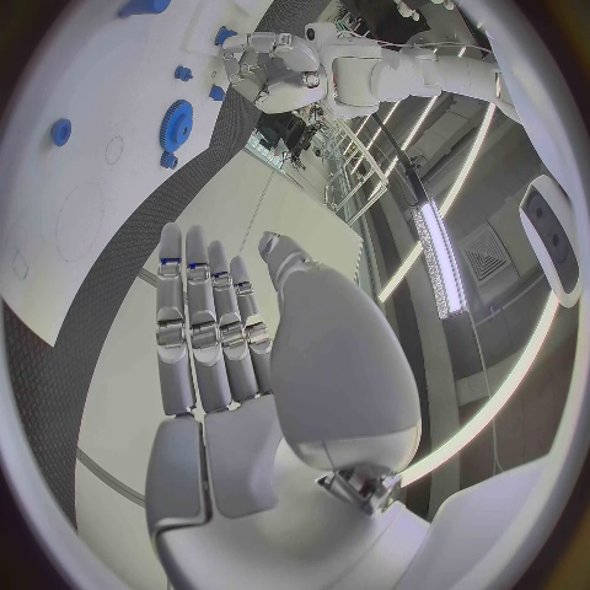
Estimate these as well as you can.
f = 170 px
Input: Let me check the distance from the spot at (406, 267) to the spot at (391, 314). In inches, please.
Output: 38.2 inches
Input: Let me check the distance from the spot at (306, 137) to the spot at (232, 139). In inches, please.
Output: 64.0 inches
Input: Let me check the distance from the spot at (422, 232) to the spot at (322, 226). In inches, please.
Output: 30.9 inches
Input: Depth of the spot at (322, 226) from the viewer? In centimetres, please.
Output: Estimated at 122.6 centimetres.
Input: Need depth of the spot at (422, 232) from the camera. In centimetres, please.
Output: 52.8 centimetres from the camera.
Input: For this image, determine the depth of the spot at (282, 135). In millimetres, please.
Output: 1406 millimetres or so.
